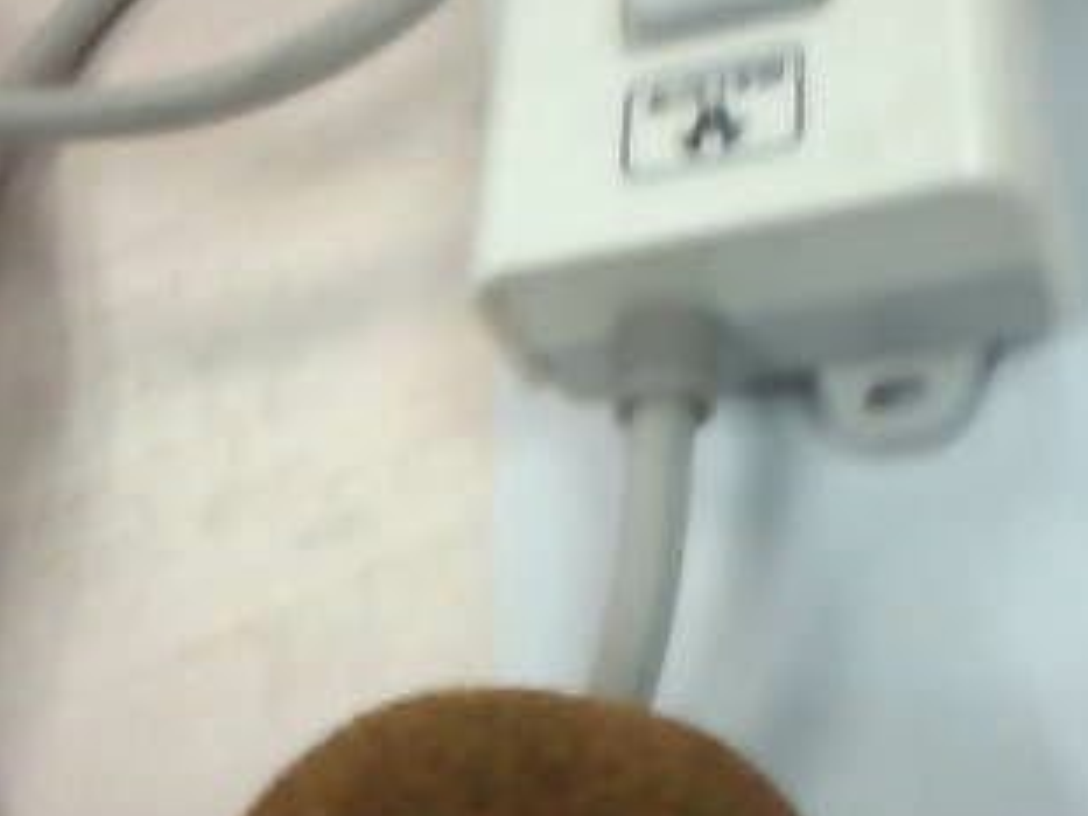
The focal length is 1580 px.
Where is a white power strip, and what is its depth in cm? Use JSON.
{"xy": [764, 131], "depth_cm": 14.9}
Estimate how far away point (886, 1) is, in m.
0.151
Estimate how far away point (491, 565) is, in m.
0.181
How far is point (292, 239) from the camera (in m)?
0.220
